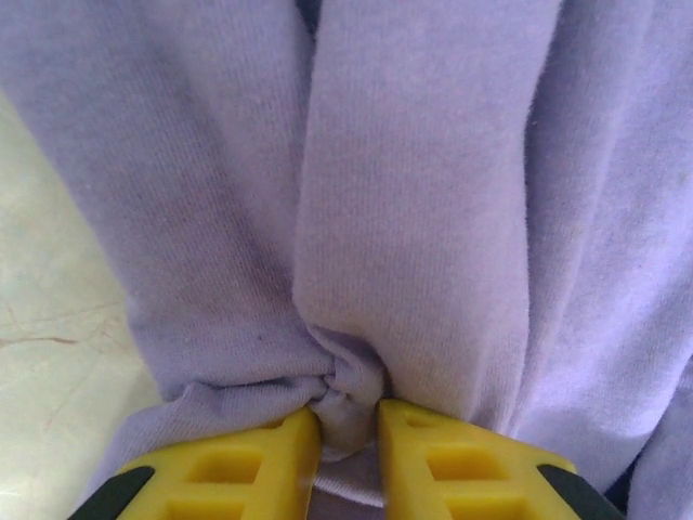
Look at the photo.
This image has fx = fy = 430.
> Point [117, 398]: more than 20 centimeters from the lens or not?
Options: No | Yes
No
> Give me the range from the camera to point [20, 352].
Options: 7.6 centimeters | 13.9 centimeters
7.6 centimeters
> Give me the depth of point [148, 191].
Options: 21.8 centimeters | 3.4 centimeters | 11.8 centimeters | 6.3 centimeters
6.3 centimeters
> What is the distance between the camera and point [406, 275]?
Options: 6.5 centimeters | 3.8 centimeters
6.5 centimeters
